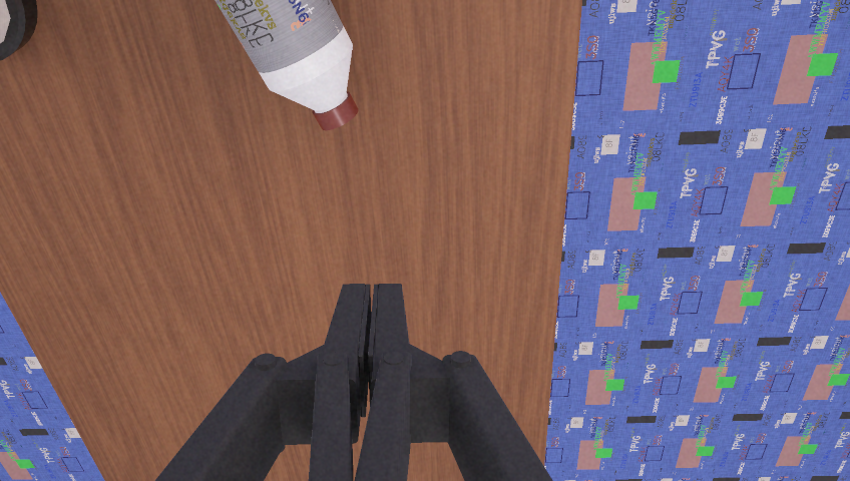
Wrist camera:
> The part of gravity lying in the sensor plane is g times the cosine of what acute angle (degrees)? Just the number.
54
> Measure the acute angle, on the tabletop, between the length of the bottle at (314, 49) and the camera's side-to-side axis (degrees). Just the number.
66
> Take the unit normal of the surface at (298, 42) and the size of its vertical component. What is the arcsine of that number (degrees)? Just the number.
71
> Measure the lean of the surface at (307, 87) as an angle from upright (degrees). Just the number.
56
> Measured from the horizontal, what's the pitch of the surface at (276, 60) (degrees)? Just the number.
14
